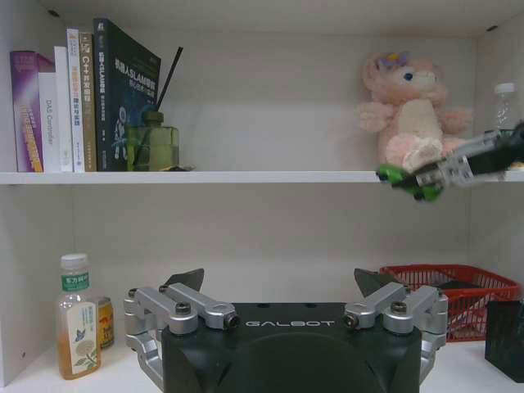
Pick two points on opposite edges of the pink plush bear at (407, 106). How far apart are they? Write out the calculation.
True size ≈ 17.1 cm
Opposite edges: (375, 132), (439, 82)
Apparent size = sqrt((439 - 375)^2 + (132 - 82)^2) = 81 px
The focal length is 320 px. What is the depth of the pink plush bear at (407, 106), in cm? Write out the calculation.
Distance = focal length * true size / apparent size = 320 * 17.1 / 81 = 67.6 cm
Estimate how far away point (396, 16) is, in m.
0.671
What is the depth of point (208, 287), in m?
0.778
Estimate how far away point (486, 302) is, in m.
0.642
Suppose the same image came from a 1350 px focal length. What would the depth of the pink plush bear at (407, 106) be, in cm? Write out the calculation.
Distance = focal length * true size / apparent size = 1350 * 17.1 / 81 = 285.0 cm
